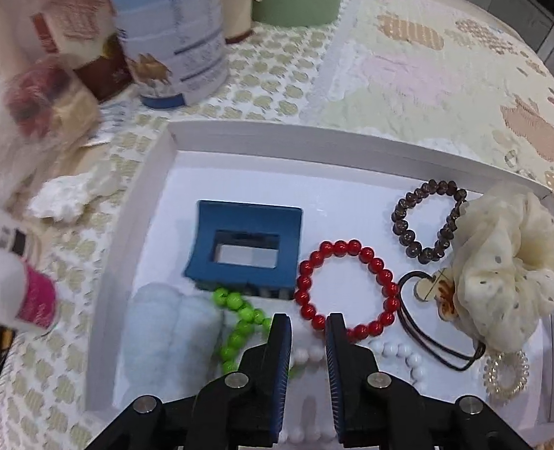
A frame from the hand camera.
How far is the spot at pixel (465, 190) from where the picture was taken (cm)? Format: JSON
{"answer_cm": 20.6}
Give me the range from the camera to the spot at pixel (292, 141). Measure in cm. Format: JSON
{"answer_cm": 21.4}
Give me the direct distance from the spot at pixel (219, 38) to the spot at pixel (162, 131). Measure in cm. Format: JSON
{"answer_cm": 10.8}
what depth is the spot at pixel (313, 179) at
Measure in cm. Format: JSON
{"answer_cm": 21.9}
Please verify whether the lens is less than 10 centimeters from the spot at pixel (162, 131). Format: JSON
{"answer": false}
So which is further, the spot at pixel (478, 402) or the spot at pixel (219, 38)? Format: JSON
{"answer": "spot at pixel (219, 38)"}
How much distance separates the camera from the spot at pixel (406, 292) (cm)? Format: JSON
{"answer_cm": 17.9}
